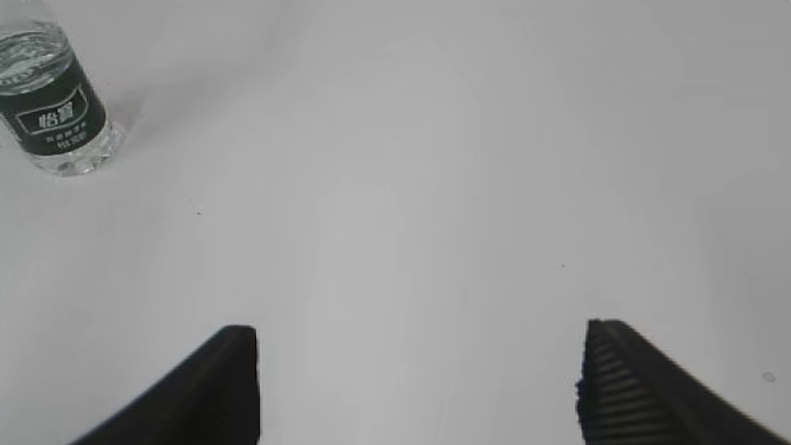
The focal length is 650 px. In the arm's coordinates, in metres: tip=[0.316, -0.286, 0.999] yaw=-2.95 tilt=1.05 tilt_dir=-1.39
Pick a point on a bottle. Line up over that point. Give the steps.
Bottle: at (50, 92)
Spot straight below the gripper: below the image
Offset right in the image ~ -0.205 m
Offset up in the image ~ 0.240 m
Image right, in the arm's axes = (cos(yaw), sin(yaw)) = (cos(-2.95), sin(-2.95)) = (-0.982, -0.190)
Image up, in the arm's axes = (-sin(yaw), cos(yaw)) = (0.190, -0.982)
Move = offset right * image right + offset up * image up = -0.205 * (-0.982, -0.190) + 0.240 * (0.190, -0.982) = (0.247, -0.197) m
New position = tip + move = (0.316, -0.286) + (0.247, -0.197) = (0.563, -0.483) m
Length of the move = sqrt(0.247**2 + (-0.197)**2) = 0.316 m
Lined up already (within 0.02 m)? 0.316 >= 0.02, so no
